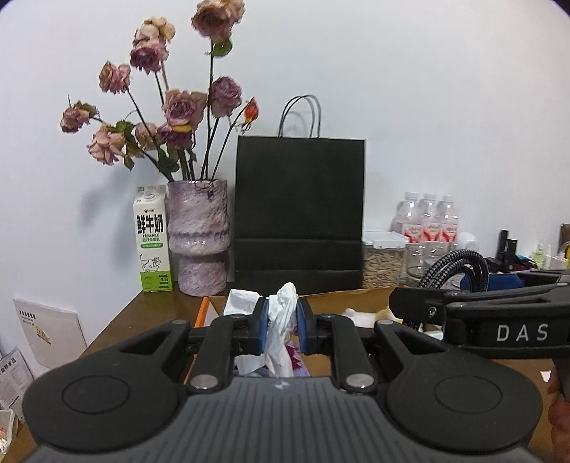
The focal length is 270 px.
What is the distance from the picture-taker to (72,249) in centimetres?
62.7

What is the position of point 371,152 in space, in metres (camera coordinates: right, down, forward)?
(0.218, -0.212, 0.609)

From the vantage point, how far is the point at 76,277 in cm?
64.7

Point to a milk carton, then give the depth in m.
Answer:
(153,242), 0.533 m

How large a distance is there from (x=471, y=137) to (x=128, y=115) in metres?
0.965

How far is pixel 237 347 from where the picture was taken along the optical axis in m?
0.094

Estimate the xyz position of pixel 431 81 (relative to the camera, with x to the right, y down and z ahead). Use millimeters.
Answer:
(418, -441, 564)

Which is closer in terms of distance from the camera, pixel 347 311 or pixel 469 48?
pixel 347 311

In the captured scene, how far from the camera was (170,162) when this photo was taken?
1.582 ft

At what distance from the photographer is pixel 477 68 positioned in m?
0.547

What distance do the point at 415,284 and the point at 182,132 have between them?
1.821 feet

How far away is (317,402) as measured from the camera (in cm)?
5.1

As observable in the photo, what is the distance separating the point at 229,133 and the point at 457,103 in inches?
25.60

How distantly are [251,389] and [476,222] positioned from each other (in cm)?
86.0

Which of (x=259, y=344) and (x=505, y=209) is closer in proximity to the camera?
(x=259, y=344)

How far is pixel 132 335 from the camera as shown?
379mm

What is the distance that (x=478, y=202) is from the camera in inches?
25.50

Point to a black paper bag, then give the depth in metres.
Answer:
(299, 210), 0.520 metres

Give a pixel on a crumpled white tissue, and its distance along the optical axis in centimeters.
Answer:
[283, 313], 14.2 centimeters

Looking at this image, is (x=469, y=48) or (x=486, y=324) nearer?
(x=486, y=324)

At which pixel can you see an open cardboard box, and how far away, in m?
(342,295), 0.413 m
